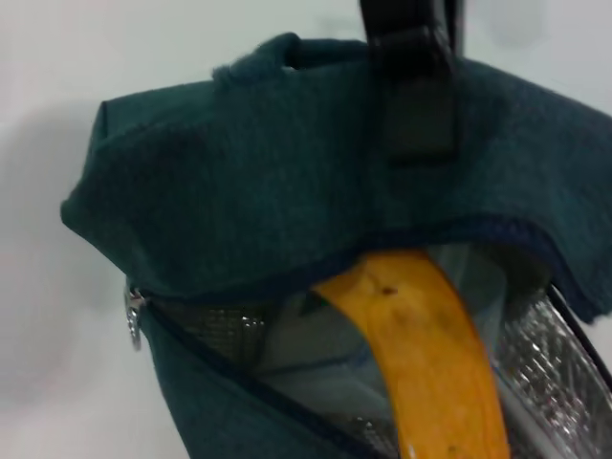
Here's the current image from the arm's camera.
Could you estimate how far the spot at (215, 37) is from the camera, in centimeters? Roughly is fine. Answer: 42 cm.
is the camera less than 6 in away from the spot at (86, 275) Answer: No.
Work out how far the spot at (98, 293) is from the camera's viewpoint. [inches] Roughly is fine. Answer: 14 in.
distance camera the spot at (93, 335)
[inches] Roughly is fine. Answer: 13 in.
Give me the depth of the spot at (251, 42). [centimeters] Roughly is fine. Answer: 42 cm.
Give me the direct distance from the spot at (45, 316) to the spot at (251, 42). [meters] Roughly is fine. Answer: 0.23 m.
